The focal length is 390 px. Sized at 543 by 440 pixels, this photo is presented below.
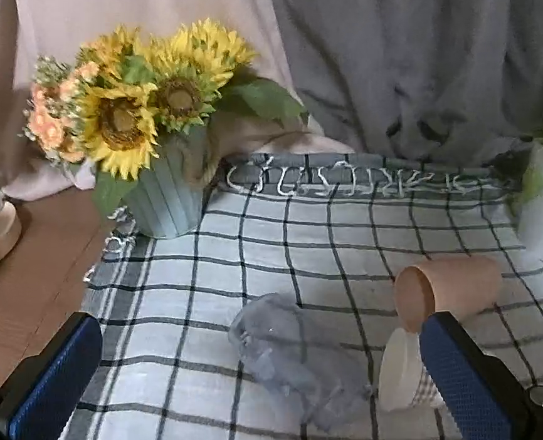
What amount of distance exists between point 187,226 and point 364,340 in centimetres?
28.4

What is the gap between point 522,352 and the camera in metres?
0.333

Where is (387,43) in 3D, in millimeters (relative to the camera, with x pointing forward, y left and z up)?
(475, -161, 242)

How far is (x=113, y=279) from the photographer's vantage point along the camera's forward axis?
0.446m

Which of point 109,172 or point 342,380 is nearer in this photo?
point 342,380

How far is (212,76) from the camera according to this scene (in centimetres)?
39.0

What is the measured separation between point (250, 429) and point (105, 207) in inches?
10.51

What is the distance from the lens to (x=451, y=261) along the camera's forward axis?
37.2 centimetres

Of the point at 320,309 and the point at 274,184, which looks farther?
the point at 274,184

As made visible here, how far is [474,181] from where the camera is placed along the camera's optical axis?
0.581 metres

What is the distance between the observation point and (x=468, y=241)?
49.2 centimetres

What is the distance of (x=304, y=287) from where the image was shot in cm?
43.9

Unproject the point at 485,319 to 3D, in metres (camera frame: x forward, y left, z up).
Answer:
(0.378, -0.242, -0.114)

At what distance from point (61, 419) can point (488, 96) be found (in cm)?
58.1

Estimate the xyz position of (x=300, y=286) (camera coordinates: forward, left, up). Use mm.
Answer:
(439, -33, -77)

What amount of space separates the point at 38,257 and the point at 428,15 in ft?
2.144

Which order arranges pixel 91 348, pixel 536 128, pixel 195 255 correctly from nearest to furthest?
pixel 91 348 → pixel 195 255 → pixel 536 128

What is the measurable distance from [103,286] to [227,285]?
154 millimetres

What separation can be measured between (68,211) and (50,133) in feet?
0.970

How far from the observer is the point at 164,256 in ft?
1.591

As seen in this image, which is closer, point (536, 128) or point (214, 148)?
point (214, 148)

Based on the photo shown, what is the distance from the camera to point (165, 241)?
51.3 cm

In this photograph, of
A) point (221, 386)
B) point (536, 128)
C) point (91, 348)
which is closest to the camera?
point (91, 348)
